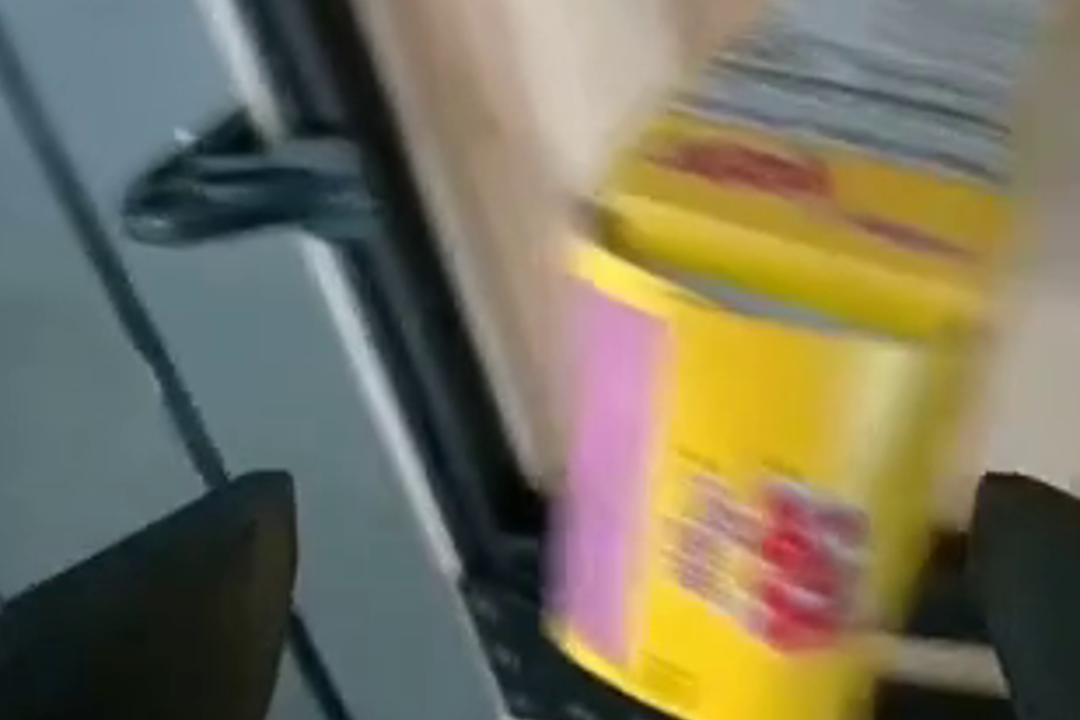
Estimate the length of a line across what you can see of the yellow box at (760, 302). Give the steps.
Real size ≈ 4.1 cm
Endpoints: (573, 256), (973, 356)
Apparent size = √((973 − 573)² + (356 − 256)²) = 412 px
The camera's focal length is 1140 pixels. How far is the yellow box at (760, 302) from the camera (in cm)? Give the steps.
Depth = focal length × real size ÷ apparent size = 1140 × 4.1 ÷ 412 = 11.3 cm
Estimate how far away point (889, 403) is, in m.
0.111
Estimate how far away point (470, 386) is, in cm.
28.8
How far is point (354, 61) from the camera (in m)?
0.251
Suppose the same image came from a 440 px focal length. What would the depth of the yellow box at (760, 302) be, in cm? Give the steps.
Depth = focal length × real size ÷ apparent size = 440 × 4.1 ÷ 412 = 4.4 cm
